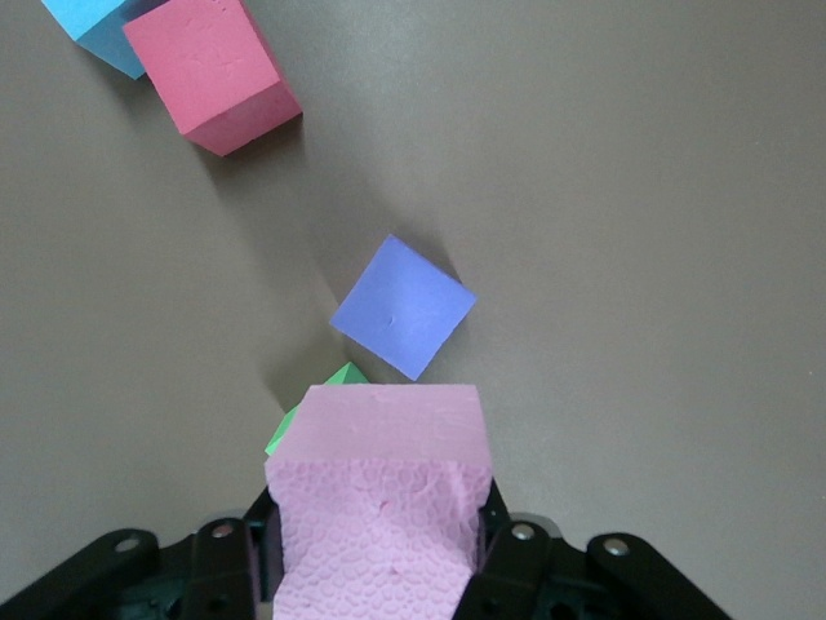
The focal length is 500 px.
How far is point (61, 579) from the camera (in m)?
0.083
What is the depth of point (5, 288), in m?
0.323
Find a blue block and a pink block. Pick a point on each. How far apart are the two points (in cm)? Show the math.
Blue block: at (403, 309), depth ≈ 27.8 cm
Pink block: at (208, 58), depth ≈ 25.4 cm
Difference across the image ≈ 16.2 cm
Depth difference = 27.8 − 25.4 = 2.4 cm
Straight-line distance = √(difference across the image² + depth difference²) = √(16.2² + 2.4²) = 16.4 cm
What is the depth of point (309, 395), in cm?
14.8
